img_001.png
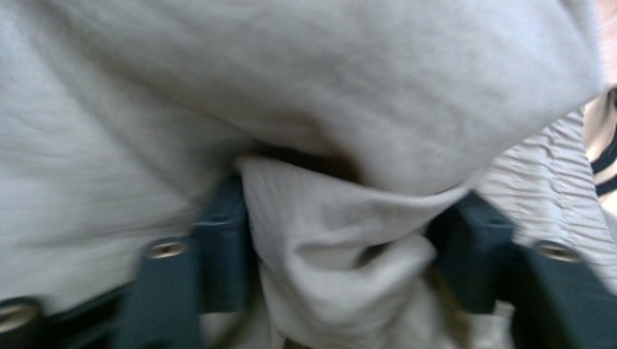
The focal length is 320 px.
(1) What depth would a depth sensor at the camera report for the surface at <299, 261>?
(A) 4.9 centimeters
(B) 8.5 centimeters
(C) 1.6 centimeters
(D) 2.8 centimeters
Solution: B
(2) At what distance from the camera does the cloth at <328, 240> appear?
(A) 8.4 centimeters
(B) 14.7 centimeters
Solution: A
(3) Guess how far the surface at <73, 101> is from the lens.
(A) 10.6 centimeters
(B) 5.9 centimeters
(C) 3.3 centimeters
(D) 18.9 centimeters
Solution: A
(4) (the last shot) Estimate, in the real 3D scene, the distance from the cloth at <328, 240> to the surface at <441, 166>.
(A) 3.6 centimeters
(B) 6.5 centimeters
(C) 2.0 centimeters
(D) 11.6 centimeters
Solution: A
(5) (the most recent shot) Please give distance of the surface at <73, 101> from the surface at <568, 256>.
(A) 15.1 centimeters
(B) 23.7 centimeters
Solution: A
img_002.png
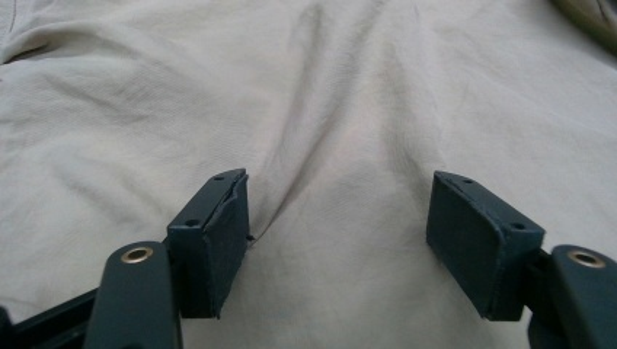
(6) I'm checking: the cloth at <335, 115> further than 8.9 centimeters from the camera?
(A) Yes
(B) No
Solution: A
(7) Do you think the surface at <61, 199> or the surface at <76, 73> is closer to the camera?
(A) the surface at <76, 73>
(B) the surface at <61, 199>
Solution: B
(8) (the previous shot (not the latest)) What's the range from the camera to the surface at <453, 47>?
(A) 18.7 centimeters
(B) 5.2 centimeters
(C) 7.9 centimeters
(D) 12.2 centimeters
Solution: C
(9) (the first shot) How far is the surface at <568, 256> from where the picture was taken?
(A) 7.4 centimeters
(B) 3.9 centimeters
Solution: A
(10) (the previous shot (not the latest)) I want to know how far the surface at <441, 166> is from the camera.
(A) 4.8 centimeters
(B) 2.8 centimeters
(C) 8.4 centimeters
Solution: C
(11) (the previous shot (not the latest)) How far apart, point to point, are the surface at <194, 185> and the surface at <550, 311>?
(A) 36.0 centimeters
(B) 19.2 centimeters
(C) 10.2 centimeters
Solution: C
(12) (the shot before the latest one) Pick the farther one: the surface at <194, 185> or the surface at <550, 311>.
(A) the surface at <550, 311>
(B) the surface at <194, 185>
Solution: B
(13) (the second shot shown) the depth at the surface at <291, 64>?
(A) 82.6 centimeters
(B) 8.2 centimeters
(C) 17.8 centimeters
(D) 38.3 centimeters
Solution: C
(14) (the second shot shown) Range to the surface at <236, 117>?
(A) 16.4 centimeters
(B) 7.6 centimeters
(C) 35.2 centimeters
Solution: A
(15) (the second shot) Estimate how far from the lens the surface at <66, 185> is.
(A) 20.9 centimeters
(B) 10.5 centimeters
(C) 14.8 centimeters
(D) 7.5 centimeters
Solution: C
